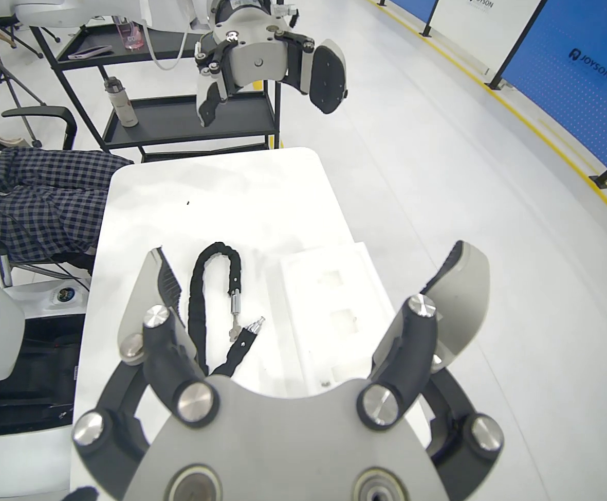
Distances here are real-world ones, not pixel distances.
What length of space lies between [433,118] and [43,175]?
2.69m

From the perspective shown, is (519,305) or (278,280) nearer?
(278,280)

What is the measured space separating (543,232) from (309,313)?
6.307ft

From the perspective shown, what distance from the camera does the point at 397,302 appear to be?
1.23 metres

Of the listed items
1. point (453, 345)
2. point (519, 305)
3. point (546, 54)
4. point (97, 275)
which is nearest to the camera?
point (453, 345)

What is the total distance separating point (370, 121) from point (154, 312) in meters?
2.35

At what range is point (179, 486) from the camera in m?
0.05

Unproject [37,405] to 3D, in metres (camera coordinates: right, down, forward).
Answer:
(-0.756, 0.444, 0.626)

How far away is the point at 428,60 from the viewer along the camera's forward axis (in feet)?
9.34

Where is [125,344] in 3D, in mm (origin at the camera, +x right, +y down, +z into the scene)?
(-60, 32, 80)

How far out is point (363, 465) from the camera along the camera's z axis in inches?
2.07

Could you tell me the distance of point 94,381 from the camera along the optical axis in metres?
0.42

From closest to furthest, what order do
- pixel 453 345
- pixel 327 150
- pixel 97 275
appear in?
pixel 453 345, pixel 97 275, pixel 327 150

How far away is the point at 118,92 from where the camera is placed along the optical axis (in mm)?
951

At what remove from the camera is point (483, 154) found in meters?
1.93

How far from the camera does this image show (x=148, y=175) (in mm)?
652

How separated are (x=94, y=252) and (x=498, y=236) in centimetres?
202.5

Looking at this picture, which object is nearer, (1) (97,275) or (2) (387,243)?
(1) (97,275)

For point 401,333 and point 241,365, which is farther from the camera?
point 241,365

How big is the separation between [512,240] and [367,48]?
2.89m

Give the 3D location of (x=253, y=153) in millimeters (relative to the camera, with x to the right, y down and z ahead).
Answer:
(-161, -299, 736)

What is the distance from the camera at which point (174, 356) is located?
0.238 ft

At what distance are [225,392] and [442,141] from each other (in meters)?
2.44
